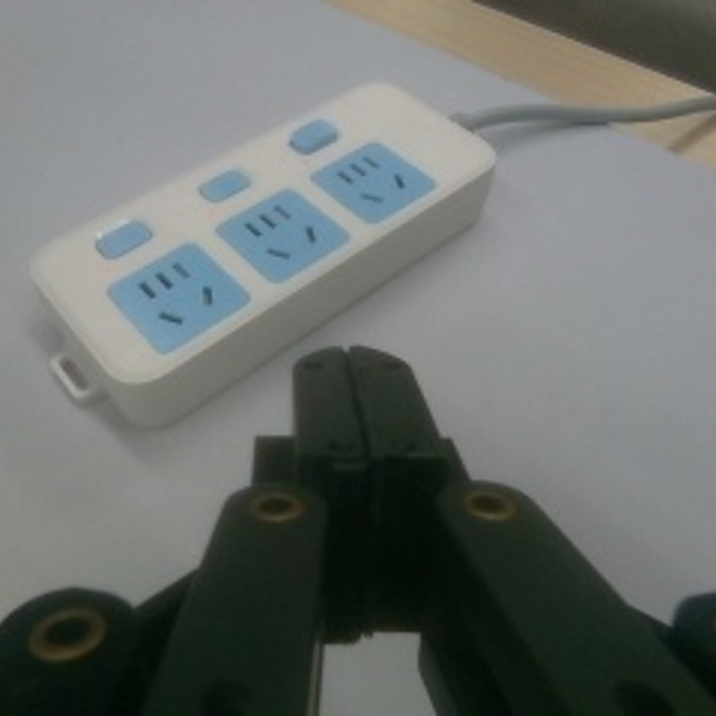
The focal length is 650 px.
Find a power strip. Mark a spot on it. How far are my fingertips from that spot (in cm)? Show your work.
Where the fingertips would meet: pixel (339, 395), depth ≈ 11.2 cm
Power strip: pixel (261, 275), depth ≈ 20.9 cm
Forward = object depth − fingertip depth = 20.9 − 11.2 = 9.7 cm
Right of the fingertips ≈ -1.8 cm
Down from the fingertips ≈ -3.3 cm
Straight-line distance = √(forward² + right² + down²) = √(9.7² + (-1.8)² + (-3.3)²) = 10.4 cm
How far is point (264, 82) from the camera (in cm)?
32.6
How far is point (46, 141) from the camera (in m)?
0.30
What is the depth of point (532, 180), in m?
0.28
